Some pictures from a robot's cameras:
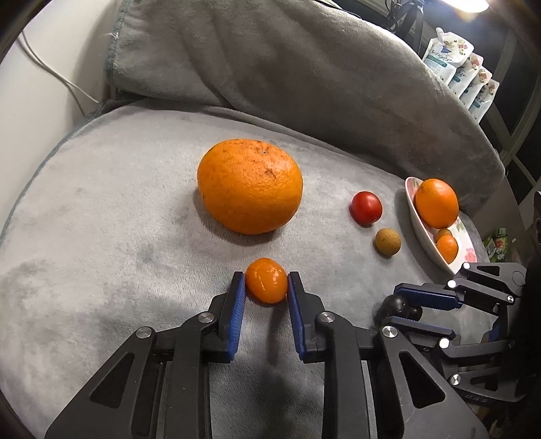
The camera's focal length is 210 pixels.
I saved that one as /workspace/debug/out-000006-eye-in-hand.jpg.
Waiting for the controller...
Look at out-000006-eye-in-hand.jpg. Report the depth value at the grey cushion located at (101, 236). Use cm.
Around 10.7 cm.
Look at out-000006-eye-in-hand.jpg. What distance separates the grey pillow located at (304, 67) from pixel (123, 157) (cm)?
Around 21.6 cm.
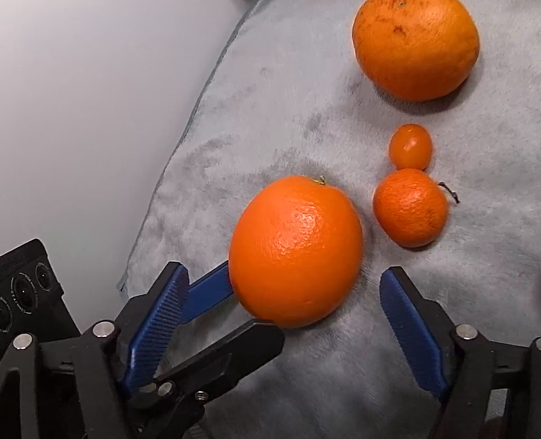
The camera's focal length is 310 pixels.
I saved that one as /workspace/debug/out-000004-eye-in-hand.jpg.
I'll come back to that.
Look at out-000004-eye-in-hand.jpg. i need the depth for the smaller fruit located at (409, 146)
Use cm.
Around 13.4 cm.
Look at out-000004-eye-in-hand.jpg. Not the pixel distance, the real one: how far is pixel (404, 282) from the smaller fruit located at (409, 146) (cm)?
Around 7.1 cm.
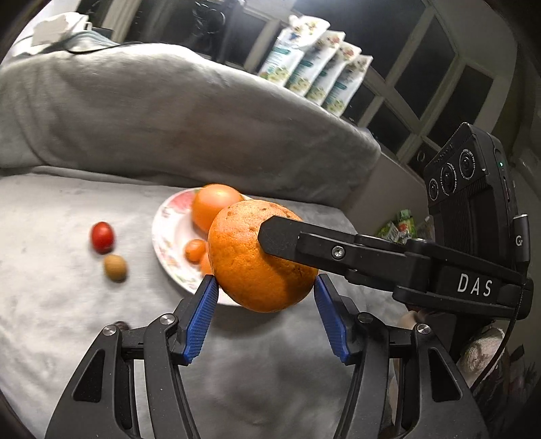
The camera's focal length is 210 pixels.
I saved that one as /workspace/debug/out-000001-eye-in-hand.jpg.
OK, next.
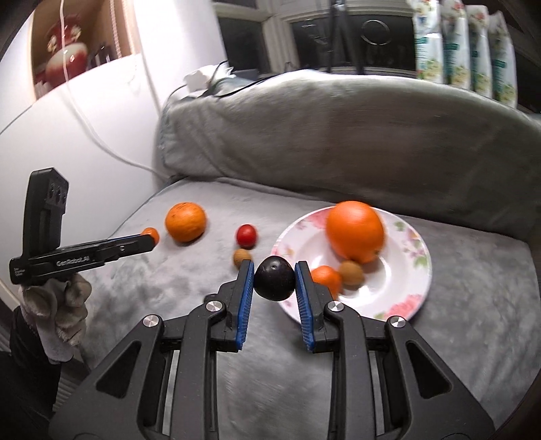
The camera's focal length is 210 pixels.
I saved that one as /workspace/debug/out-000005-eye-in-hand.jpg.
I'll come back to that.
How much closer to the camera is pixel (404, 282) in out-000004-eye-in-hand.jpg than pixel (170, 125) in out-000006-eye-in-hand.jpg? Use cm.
10.3 cm.
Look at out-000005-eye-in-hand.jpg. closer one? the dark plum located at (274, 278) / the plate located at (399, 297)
The dark plum.
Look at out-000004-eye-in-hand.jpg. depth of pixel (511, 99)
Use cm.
Around 11.3 cm.
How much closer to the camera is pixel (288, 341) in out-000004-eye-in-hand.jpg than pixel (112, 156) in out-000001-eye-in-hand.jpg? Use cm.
6.0 cm.
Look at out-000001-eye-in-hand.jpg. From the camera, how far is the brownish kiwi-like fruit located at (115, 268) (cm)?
Around 15.8 cm.
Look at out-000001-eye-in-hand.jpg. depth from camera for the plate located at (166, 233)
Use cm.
Around 21.1 cm.
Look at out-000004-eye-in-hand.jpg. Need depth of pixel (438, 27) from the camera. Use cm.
Around 10.3 cm.
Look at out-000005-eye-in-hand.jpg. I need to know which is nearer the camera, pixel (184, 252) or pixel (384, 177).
Pixel (384, 177).
